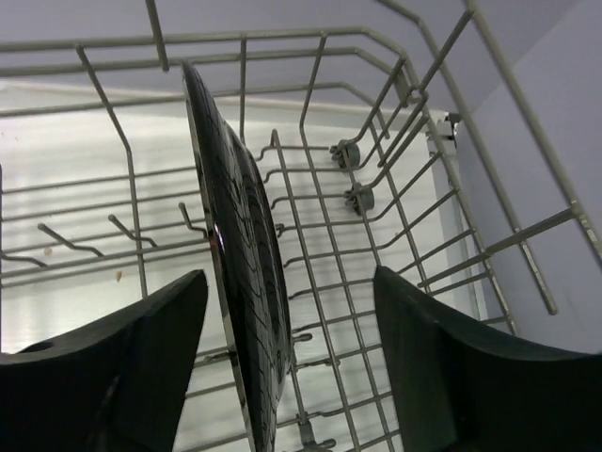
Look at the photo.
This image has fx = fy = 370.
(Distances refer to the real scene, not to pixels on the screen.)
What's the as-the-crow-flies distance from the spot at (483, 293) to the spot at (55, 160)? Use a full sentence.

The distance of the spot at (483, 293) from the spot at (55, 160) is about 0.477 meters.

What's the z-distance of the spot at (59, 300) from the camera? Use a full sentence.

The range from the camera to the spot at (59, 300) is 0.323 meters.

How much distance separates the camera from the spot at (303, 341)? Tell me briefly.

The scene depth at the spot at (303, 341) is 0.339 meters.

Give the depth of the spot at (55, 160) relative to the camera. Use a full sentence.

The estimated depth of the spot at (55, 160) from the camera is 0.364 meters.

